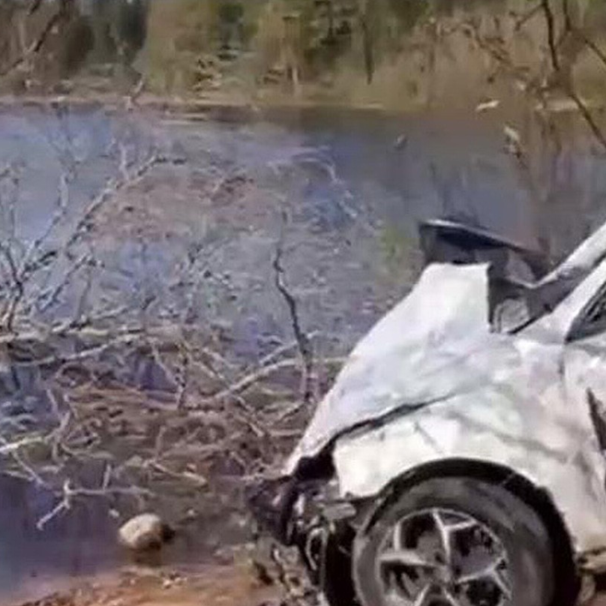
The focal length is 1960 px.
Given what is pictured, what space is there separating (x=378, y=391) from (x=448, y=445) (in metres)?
0.45

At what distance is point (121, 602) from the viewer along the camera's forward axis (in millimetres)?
10541

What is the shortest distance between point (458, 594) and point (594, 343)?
1.07m

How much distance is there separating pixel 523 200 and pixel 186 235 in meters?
3.86

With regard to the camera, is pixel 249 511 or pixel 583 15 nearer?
pixel 583 15

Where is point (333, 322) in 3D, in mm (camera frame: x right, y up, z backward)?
(206, -130, -13303)

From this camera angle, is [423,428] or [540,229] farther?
[540,229]

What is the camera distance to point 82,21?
614 cm

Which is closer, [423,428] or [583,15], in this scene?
[583,15]

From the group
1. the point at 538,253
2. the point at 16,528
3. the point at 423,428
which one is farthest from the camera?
the point at 16,528

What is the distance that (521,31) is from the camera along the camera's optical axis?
626 cm

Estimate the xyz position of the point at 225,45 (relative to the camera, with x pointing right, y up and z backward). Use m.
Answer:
(-0.46, 1.52, -11.52)

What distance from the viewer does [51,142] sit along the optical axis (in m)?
14.8

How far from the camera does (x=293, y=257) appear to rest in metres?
14.1

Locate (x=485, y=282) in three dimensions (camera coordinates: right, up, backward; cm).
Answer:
(73, 8, -786)

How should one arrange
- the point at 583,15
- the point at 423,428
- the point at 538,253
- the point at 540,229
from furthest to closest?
the point at 540,229 > the point at 538,253 > the point at 423,428 > the point at 583,15

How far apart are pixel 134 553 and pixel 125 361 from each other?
101 inches

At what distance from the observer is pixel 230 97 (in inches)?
514

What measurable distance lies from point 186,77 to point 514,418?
654 centimetres

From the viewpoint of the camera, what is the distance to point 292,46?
10.2m

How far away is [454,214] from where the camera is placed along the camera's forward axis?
12139 mm

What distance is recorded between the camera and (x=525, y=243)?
9738 millimetres

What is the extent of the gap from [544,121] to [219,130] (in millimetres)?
7660
